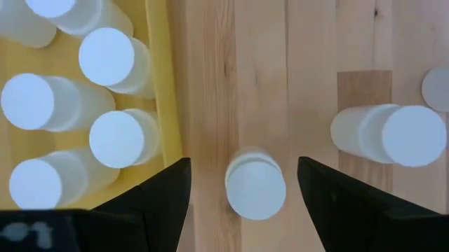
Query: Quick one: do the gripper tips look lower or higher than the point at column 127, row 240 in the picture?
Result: higher
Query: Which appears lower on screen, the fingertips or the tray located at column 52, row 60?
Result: the fingertips
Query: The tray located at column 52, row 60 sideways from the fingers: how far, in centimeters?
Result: 17.5 to the left
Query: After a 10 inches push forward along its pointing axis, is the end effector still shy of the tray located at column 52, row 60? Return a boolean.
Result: false
